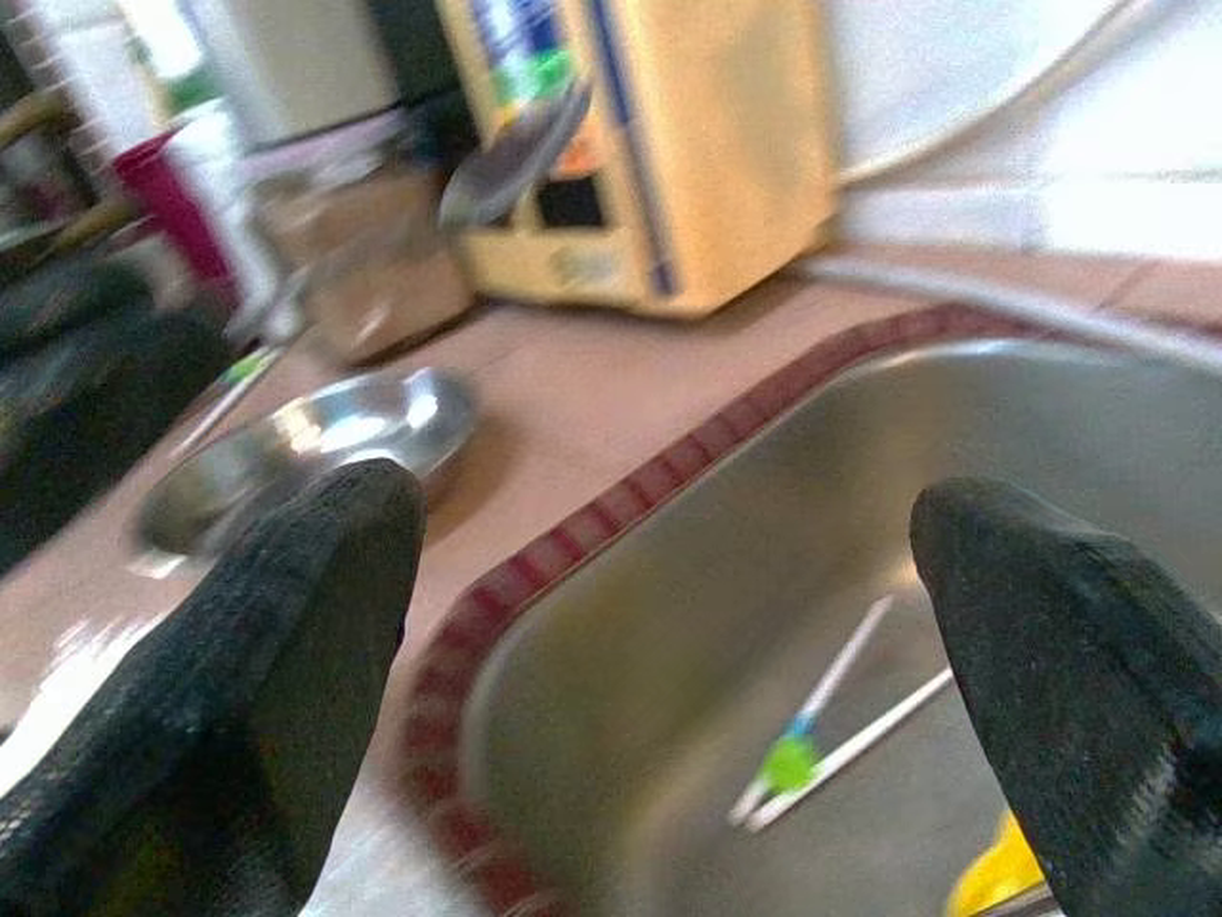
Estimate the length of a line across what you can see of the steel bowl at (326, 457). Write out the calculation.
Physical size ≈ 15.8 cm
Endpoints: (141, 507), (473, 418)
Size in the image = √((473 − 141)² + (507 − 418)²) = 344 px
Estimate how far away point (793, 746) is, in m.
0.366
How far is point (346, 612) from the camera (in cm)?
7.6
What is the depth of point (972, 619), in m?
0.086
